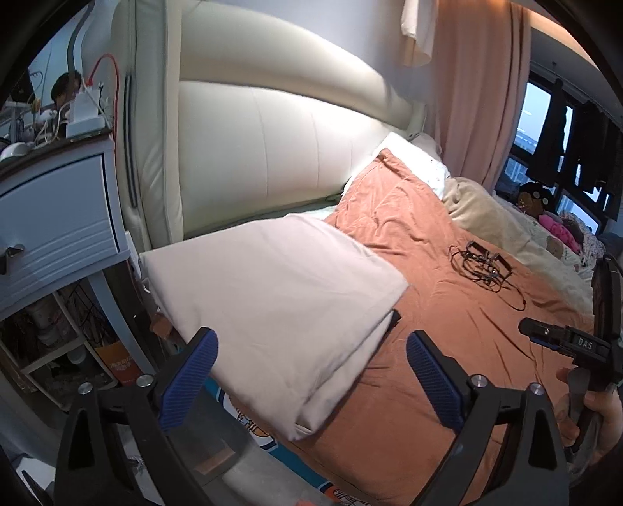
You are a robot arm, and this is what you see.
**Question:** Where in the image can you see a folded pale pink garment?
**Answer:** (280, 295)

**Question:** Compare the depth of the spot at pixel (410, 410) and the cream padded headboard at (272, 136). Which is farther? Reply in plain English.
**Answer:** Probably the cream padded headboard at (272, 136).

